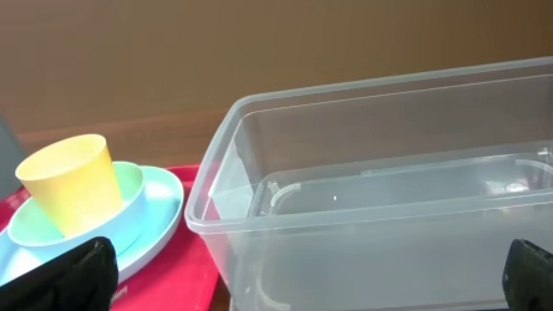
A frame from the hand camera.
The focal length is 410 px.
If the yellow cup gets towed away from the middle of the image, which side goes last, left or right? right
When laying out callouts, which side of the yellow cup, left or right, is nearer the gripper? right
